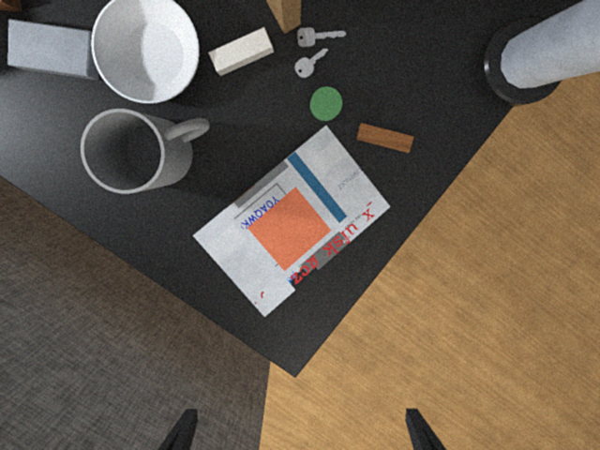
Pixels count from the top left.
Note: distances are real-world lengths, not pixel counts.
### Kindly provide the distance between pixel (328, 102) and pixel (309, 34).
Approx. 7.9 centimeters.

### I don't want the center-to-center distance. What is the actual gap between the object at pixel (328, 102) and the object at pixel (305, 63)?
Approx. 2.0 centimeters.

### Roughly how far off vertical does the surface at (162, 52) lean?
Approx. 90°.

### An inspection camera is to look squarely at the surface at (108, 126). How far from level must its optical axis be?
Approx. 0°.

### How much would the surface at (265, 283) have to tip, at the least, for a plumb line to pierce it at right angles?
Approx. 12°.

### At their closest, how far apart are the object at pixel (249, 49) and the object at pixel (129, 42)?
Approx. 0.9 centimeters.

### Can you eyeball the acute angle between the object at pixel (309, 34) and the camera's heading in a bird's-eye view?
Approx. 87°.

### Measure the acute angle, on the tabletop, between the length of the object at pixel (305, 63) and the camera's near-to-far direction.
Approx. 55°.

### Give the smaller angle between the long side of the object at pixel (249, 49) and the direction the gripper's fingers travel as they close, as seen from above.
Approx. 23°.

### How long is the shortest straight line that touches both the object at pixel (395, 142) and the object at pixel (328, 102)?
Approx. 2.8 centimeters.

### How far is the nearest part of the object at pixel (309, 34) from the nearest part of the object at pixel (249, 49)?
Approx. 2.8 centimeters.

